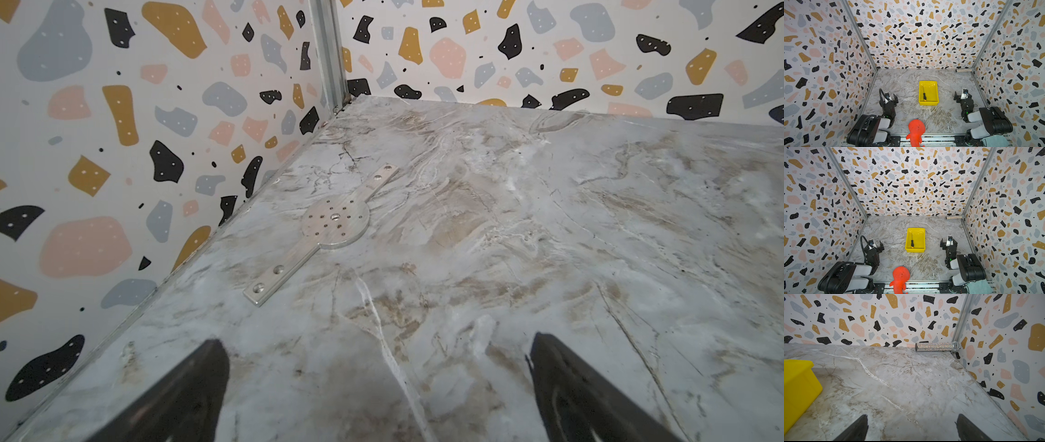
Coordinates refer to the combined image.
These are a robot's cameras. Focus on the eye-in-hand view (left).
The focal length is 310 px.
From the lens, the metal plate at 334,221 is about 30 cm away.
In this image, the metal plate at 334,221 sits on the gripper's left.
